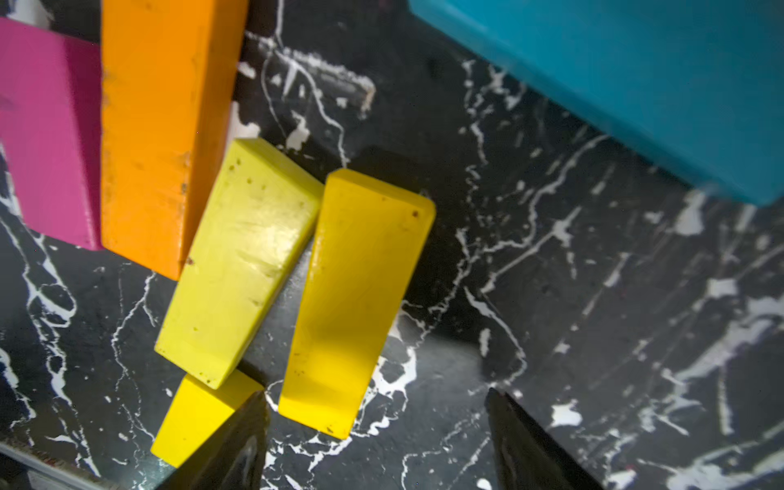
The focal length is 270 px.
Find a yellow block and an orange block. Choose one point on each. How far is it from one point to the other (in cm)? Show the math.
Yellow block: at (377, 218), depth ≈ 7.4 cm
Orange block: at (170, 43), depth ≈ 6.8 cm
Difference across the image ≈ 6.5 cm
Depth difference = 7.4 − 6.8 = 0.6 cm
Distance = √(difference across the image² + depth difference²) = √(6.5² + 0.6²) = 6.5 cm
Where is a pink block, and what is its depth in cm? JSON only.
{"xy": [61, 205], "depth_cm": 9.0}
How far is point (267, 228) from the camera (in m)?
0.08
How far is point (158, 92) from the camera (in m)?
0.07
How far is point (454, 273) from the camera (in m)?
0.09
